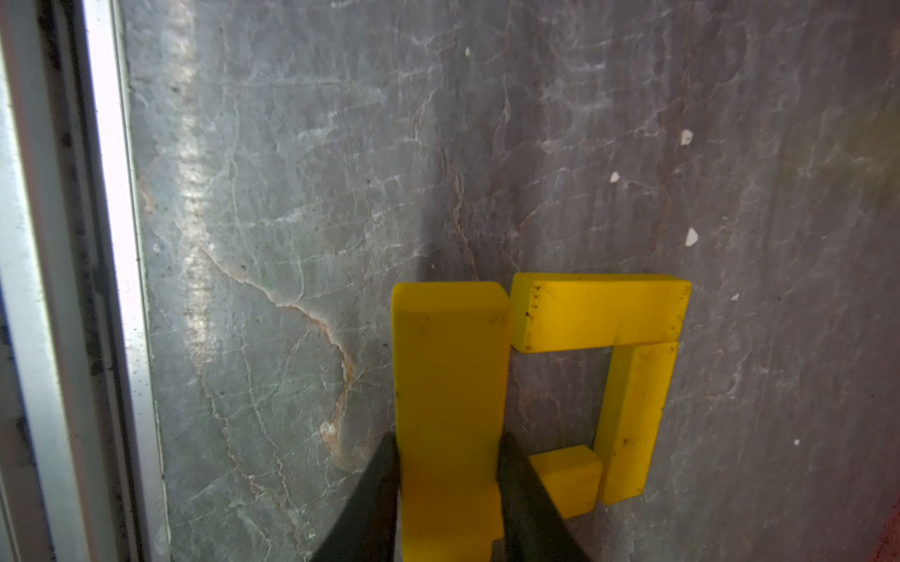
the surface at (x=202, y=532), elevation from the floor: 0mm
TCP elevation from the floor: 42mm
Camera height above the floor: 117mm
